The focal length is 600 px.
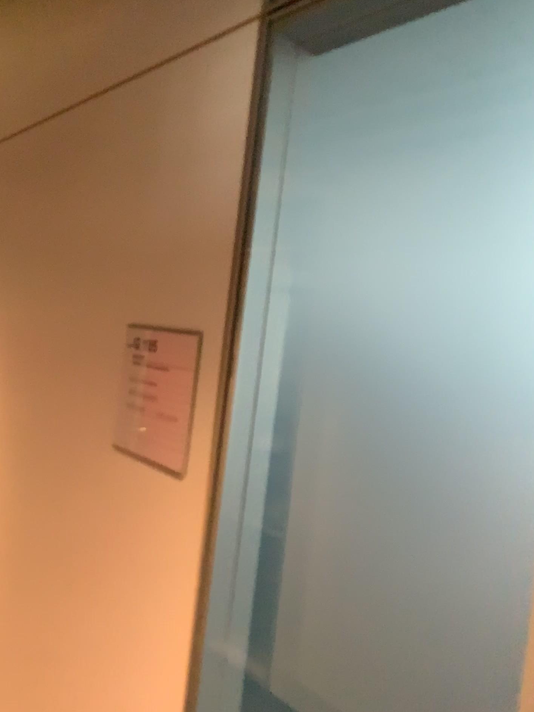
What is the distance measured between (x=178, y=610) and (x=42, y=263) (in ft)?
2.74

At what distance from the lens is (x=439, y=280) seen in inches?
27.6

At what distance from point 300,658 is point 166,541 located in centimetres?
25

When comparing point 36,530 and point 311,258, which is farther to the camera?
point 36,530

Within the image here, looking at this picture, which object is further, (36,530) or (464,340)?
(36,530)

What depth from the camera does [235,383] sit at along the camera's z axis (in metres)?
0.82

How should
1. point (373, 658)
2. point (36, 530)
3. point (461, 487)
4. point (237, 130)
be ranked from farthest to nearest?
point (36, 530), point (237, 130), point (373, 658), point (461, 487)

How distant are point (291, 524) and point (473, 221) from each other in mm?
475

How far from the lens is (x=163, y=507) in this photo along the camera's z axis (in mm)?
908

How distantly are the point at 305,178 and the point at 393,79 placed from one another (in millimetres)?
176

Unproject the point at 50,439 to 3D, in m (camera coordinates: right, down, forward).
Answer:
(-0.45, 0.17, 1.24)

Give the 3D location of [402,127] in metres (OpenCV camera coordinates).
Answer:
(0.17, -0.29, 0.75)

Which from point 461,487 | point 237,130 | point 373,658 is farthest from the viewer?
point 237,130

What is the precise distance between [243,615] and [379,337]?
450mm

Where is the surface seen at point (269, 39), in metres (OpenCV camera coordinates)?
(0.00, -0.43, 0.81)

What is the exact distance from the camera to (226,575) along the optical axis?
842 millimetres

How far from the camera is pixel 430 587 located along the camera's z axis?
0.68m

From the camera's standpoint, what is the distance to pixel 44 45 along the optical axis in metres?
1.41

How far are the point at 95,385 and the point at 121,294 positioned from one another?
0.18m

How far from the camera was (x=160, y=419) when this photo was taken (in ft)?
3.04

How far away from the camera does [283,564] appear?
86 centimetres

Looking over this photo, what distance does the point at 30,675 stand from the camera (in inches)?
48.2

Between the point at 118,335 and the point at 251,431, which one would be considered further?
the point at 118,335
